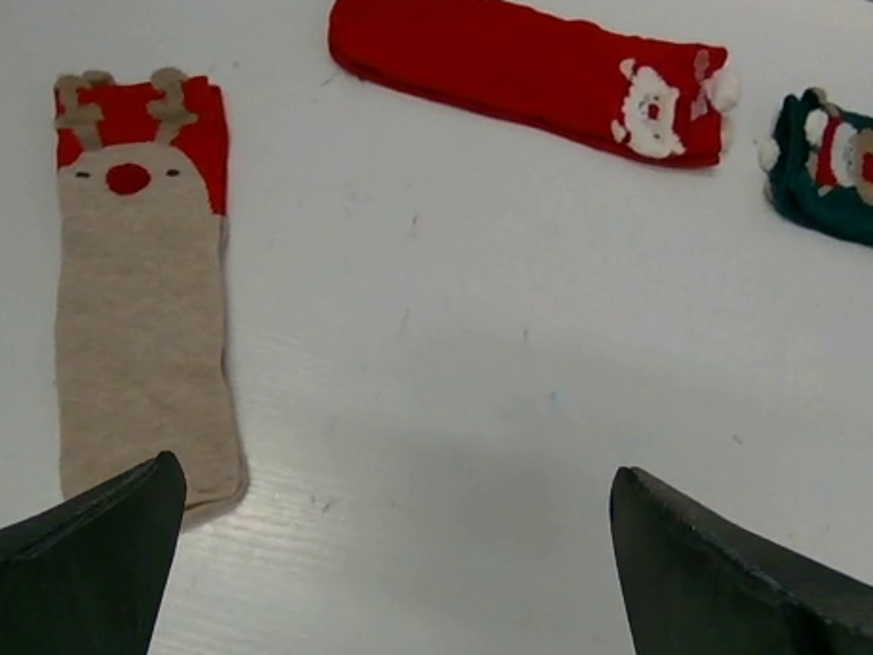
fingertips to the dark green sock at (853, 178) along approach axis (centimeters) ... 31
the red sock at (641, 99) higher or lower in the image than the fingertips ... higher
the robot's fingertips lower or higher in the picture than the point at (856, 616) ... higher
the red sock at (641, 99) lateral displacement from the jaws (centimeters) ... right 13
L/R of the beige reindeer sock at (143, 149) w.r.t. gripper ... left
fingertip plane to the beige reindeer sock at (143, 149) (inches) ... 10
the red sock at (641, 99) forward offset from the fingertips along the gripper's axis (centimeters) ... 33
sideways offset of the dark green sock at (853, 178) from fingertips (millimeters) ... right 261
